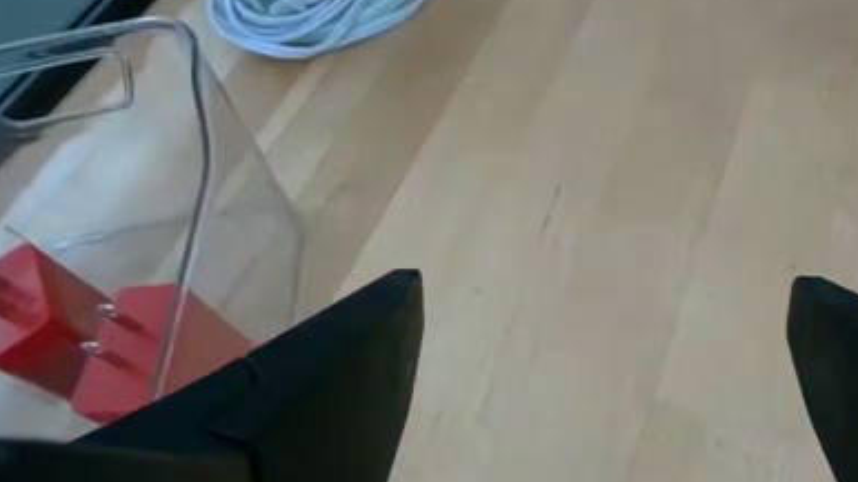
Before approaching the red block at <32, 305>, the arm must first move 0.194 metres left and 0.077 metres down.
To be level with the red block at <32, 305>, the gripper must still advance 0.131 metres.
